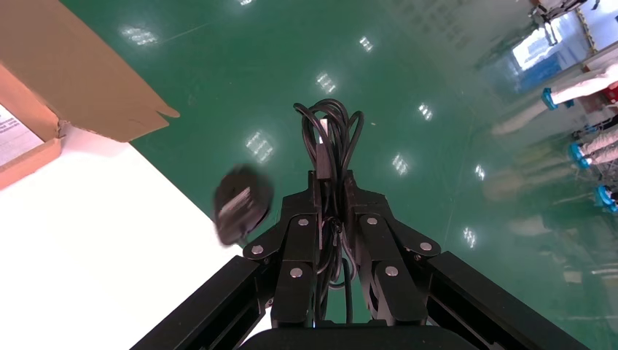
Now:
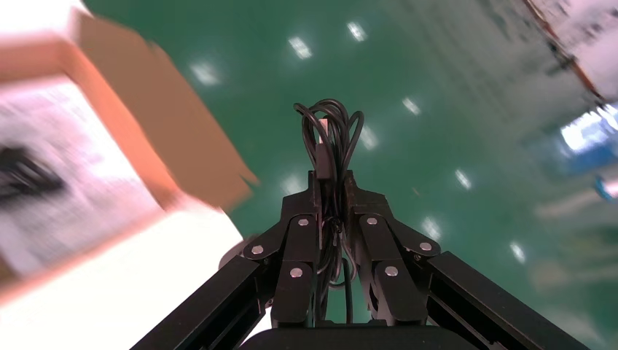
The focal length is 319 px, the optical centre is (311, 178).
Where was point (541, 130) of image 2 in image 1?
[493, 51]
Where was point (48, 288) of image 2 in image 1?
out of view
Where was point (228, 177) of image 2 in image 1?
[137, 112]
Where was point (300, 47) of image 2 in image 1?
out of view
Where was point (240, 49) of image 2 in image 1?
out of view
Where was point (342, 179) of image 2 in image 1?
on the gripper
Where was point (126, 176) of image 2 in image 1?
out of view
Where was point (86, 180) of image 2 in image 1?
out of view
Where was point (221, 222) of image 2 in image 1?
[133, 160]
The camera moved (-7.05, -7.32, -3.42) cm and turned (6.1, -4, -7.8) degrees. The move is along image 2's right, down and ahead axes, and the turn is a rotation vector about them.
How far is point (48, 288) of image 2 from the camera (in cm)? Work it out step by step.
In image 1: out of view, so can't triangulate
Estimated depth ≈ 32.9 cm
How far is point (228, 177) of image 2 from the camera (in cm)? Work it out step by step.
In image 1: (137, 112)
Lens distortion: small
With the camera's turn undone = (137, 112) rotated by (-6.1, 4, 7.8) degrees = (175, 128)
Parallax in x = 175 − 228 = -53 px
Pixels from centre = 175 − 311 = -136 px
Depth = (focal length × move right − pixels from centre × move ahead) / parallax = (319 × (-7.05) − (-136) × (-3.42)) / (-53) = (-2248.95 − 465.12) / (-53) = -2714.07 / (-53) = 51.2 cm
